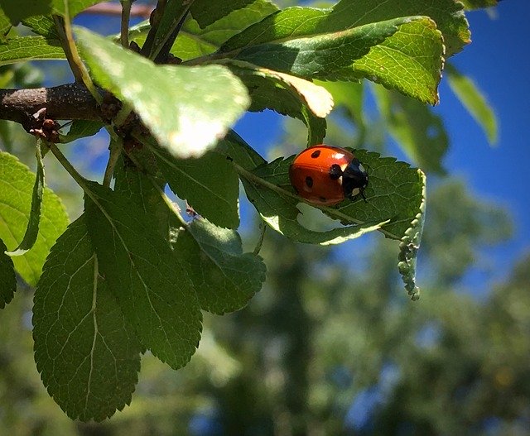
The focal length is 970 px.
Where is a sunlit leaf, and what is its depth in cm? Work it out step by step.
Location: (168, 94)
Edge pixels: (79, 43), (231, 124)
Span in pixels = sqrt((231 - 79)**2 + (124 - 43)**2) = 172 px
Real span ~ 1.3 cm
Depth = focal length * real span / span in pixels = 970 * 1.3 / 172 = 7.3 cm
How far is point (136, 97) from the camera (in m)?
0.073
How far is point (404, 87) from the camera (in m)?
0.097
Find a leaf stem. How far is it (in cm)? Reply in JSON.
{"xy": [75, 58], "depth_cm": 9.1}
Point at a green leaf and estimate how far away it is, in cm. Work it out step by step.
Location: (83, 332)
Edge pixels: (68, 227), (99, 420)
Span in pixels = sqrt((99 - 68)**2 + (420 - 227)**2) = 195 px
Real span ~ 2.1 cm
Depth = focal length * real span / span in pixels = 970 * 2.1 / 195 = 10.4 cm
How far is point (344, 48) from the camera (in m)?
0.095
